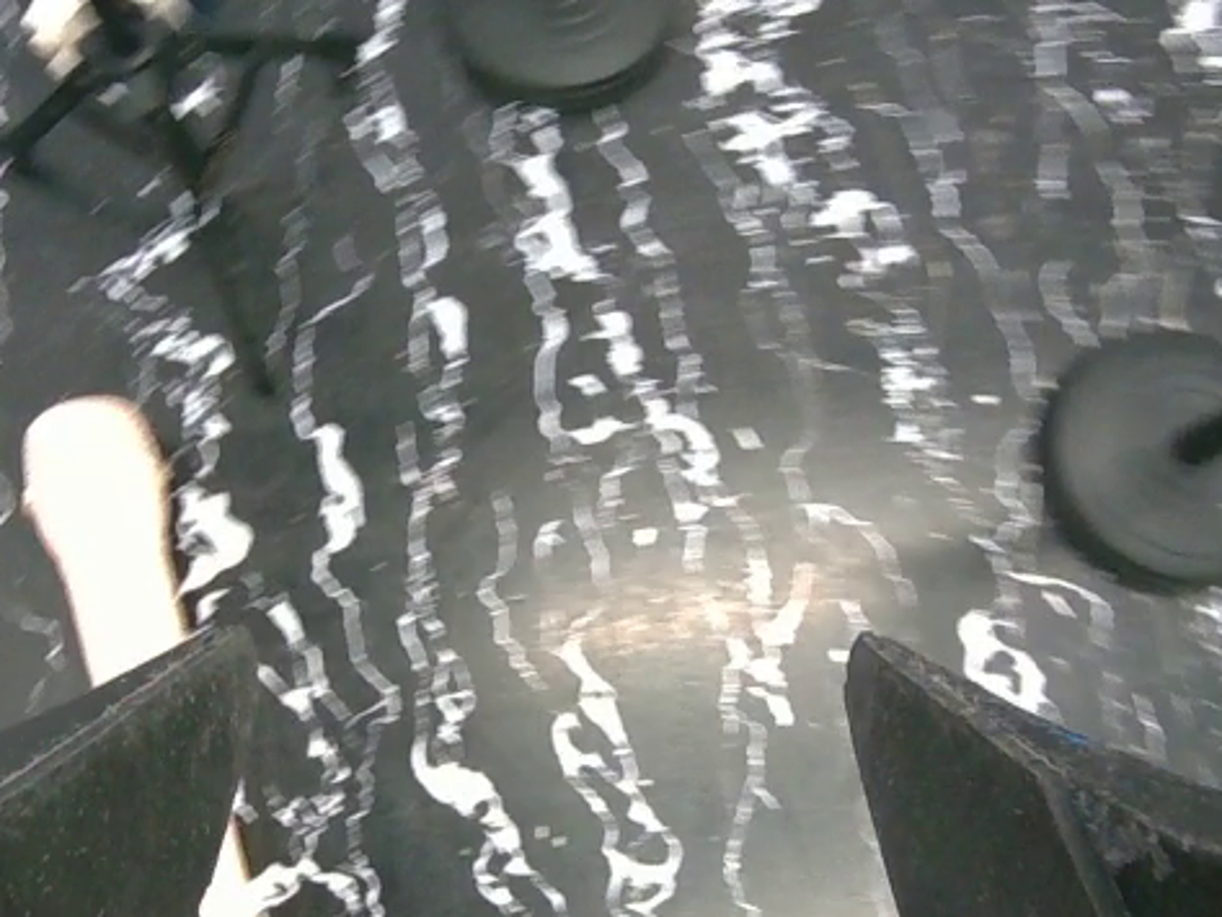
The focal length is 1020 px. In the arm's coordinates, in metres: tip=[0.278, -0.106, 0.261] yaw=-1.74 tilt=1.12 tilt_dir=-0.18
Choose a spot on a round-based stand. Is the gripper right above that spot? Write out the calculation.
Round-based stand: at (1169, 525)
Spot straight below the gripper: (538, 740)
Offset right in the image ≈ 0.248 m
Offset up in the image ≈ 0.082 m
Image right, in the arm's axes = (cos(yaw), sin(yaw)) = (cos(-1.74), sin(-1.74)) = (-0.168, -0.986)
Image up, in the arm's axes = (-sin(yaw), cos(yaw)) = (0.986, -0.168)
Move = offset right × image right + offset up × image up = 0.248 × (-0.168, -0.986) + 0.082 × (0.986, -0.168) = (0.039, -0.258) m
New position = tip + move = (0.278, -0.106) + (0.039, -0.258) = (0.317, -0.364) m
Distance to move = √(0.039² + (-0.258)²) = 0.261 m
Lined up (within 0.02 m)? 0.261 ≥ 0.02, so no
